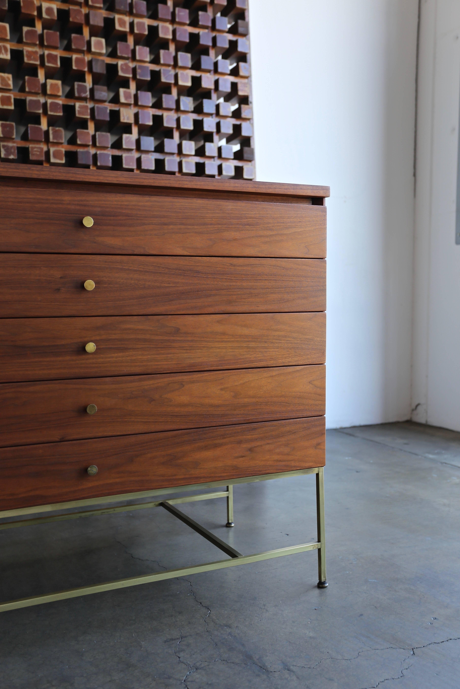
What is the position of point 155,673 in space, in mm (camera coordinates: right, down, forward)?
(-167, 737, 1308)

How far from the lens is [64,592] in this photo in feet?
4.67

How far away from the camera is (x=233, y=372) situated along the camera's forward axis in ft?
5.16

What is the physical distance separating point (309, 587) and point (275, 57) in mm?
3087

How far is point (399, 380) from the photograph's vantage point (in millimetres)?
4180

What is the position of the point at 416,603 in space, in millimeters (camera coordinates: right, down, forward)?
(517, 717, 1618)

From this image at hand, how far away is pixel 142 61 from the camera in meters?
2.62

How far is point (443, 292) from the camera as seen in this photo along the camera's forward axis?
13.0ft

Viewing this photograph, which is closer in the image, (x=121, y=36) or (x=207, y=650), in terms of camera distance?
(x=207, y=650)

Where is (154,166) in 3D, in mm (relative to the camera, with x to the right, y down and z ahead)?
(-343, -810, 2662)

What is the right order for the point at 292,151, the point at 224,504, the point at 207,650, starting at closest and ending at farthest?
the point at 207,650 < the point at 224,504 < the point at 292,151

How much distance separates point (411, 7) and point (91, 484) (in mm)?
4030

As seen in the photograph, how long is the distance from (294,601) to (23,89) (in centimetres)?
220

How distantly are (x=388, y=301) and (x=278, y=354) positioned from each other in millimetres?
2668

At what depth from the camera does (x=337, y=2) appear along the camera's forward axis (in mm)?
3738

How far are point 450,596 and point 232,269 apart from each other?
1.11 metres

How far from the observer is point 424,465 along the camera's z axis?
307 centimetres

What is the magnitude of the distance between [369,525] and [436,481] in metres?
0.72

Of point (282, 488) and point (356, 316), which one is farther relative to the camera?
point (356, 316)

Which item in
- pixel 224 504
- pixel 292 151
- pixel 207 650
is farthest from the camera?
pixel 292 151

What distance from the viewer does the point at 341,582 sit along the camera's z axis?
1.74 metres

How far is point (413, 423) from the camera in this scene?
4.18 m

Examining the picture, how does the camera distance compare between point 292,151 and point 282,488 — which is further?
point 292,151
